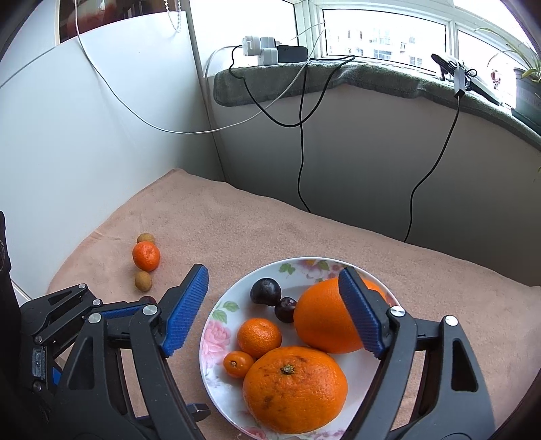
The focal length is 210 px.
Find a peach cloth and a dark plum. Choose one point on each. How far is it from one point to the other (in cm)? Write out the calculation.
Peach cloth: pixel (228, 229), depth ≈ 28.8 cm
Dark plum: pixel (265, 290), depth ≈ 17.4 cm
Difference across the image ≈ 7.1 cm
Depth difference = 28.8 - 17.4 = 11.4 cm
Distance = √(difference across the image² + depth difference²) = √(7.1² + 11.4²) = 13.4 cm
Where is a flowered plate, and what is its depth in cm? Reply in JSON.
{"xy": [296, 275], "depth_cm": 19.9}
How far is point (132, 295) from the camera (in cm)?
21.9
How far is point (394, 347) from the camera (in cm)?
5.1
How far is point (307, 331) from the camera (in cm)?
13.6
